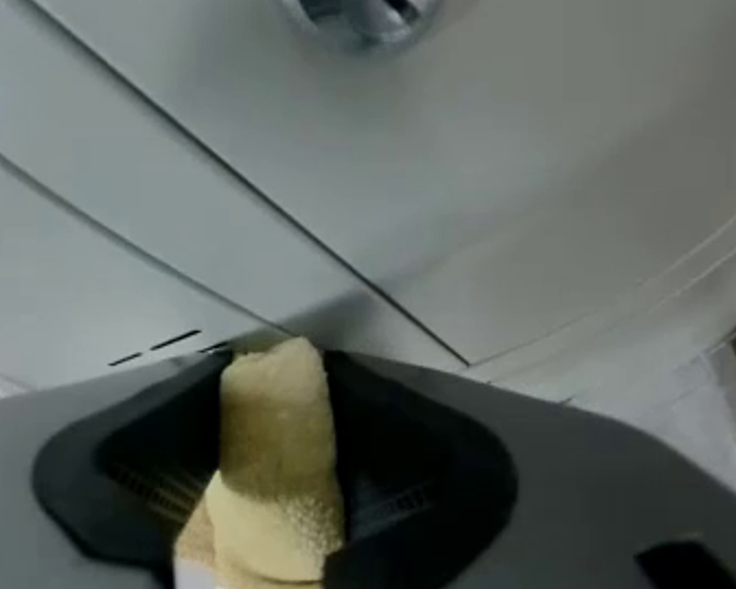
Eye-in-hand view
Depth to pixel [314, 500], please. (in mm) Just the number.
104
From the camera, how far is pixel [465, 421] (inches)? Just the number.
3.0
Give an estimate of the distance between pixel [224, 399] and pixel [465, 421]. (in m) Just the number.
0.071
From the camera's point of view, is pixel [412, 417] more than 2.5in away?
Yep.
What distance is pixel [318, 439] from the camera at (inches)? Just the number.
4.2
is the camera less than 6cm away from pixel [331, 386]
Nope.
